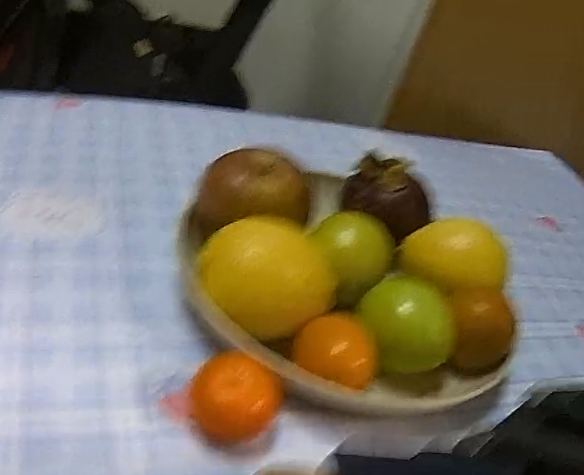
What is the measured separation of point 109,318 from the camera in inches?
10.35

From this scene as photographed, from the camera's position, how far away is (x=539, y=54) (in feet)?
2.084

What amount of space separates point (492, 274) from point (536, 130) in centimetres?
46.4

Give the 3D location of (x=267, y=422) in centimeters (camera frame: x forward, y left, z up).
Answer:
(22.0, 1.0, -7.2)

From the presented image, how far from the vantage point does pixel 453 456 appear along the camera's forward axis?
0.151m

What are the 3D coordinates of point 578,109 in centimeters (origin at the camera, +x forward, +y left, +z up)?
(65.9, -35.3, 17.4)

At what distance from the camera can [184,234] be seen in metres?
0.288

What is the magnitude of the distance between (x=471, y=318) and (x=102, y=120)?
0.310m

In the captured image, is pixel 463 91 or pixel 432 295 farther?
pixel 463 91

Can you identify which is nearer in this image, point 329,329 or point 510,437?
point 510,437

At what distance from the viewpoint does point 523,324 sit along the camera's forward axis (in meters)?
0.355

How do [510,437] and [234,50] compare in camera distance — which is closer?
[510,437]

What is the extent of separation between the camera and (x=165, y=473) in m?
0.204

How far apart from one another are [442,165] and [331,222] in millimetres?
277

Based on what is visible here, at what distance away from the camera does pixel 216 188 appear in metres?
0.282

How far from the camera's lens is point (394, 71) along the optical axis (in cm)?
128.8

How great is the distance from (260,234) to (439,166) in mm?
327

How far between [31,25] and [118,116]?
0.773 m

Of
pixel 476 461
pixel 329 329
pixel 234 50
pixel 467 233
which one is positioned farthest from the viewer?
pixel 234 50

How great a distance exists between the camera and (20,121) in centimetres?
39.7

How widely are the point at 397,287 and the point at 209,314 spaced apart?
0.086 m

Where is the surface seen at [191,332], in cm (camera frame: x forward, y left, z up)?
(27.0, 4.8, -4.4)

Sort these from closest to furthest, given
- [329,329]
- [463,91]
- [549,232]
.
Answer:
1. [329,329]
2. [549,232]
3. [463,91]
